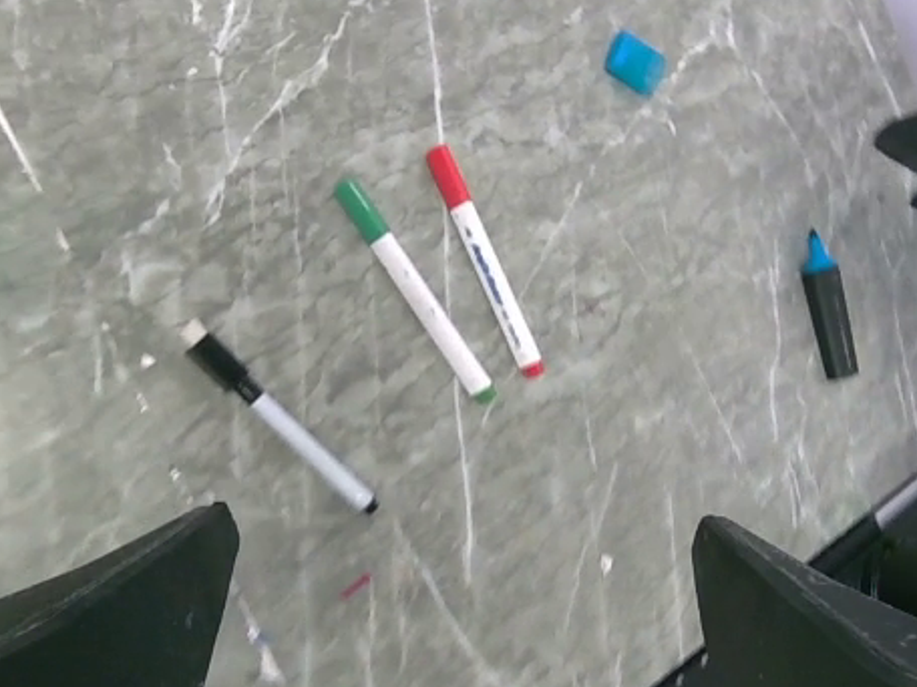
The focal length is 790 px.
Switching this landscape shot to portrait by rotating it 90 degrees to the right, is the blue cap seen at x=634, y=61 above or below the white pen seen at x=206, y=350?
Answer: Below.
If the gripper drifted off the blue cap seen at x=634, y=61 and ended up over the white pen seen at x=206, y=350, which way did it drift, left or right?
Answer: Left.
